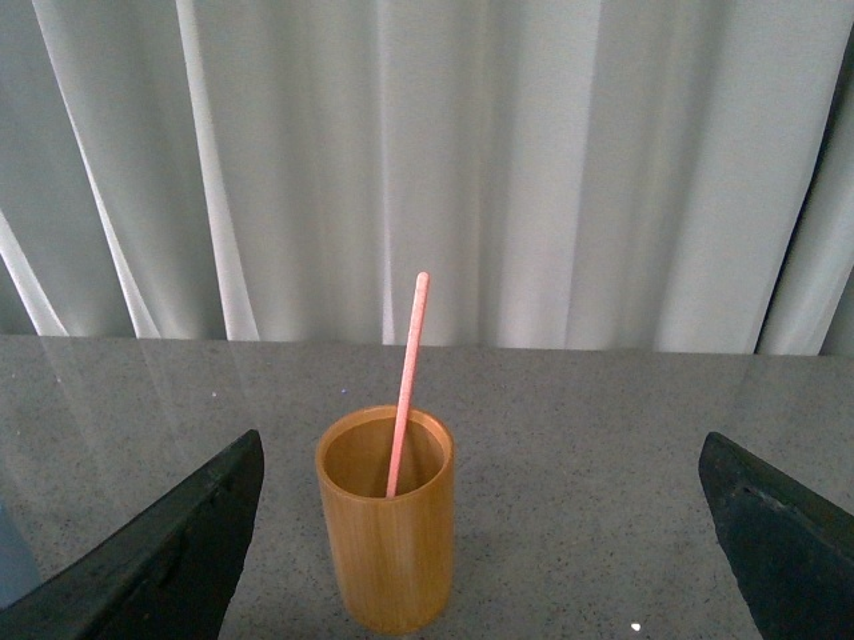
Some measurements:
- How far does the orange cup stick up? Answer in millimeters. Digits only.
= 129
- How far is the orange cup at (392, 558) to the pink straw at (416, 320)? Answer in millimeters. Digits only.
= 141
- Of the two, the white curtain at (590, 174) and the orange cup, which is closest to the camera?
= orange cup
